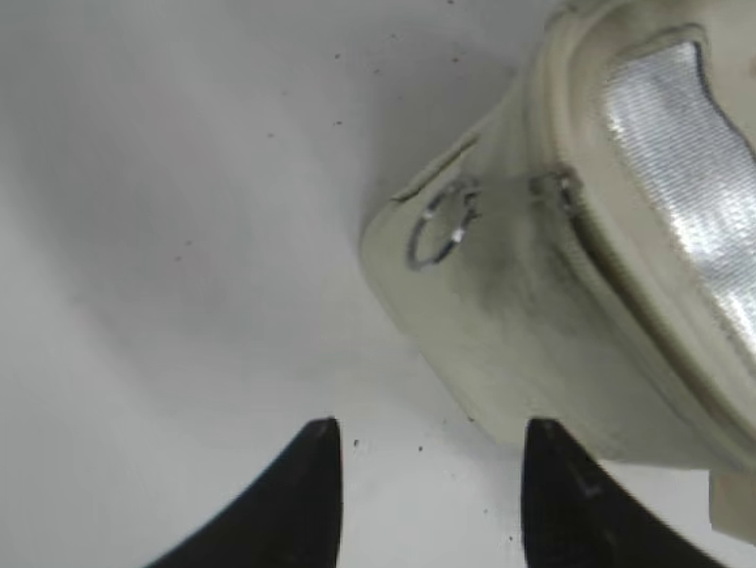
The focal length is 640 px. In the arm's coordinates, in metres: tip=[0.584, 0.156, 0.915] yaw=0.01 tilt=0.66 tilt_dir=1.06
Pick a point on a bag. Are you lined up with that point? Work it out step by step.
Bag: pixel (536, 327)
Going straight down, the gripper lands at: (290, 445)
Offset right in the picture: about 0.051 m
Offset up in the picture: about 0.037 m
Picture right, in the arm's axes = (cos(yaw), sin(yaw)) = (cos(0.01), sin(0.01)) = (1.000, 0.010)
Picture up, in the arm's axes = (-sin(yaw), cos(yaw)) = (-0.010, 1.000)
Move = offset right * picture right + offset up * picture up = 0.051 * (1.000, 0.010) + 0.037 * (-0.010, 1.000) = (0.051, 0.038) m
Goal = tip + move = (0.584, 0.156) + (0.051, 0.038) = (0.635, 0.194) m
Length of the move = sqrt(0.051^2 + 0.038^2) = 0.064 m
Lined up (within 0.02 m)? 0.064 >= 0.02, so no
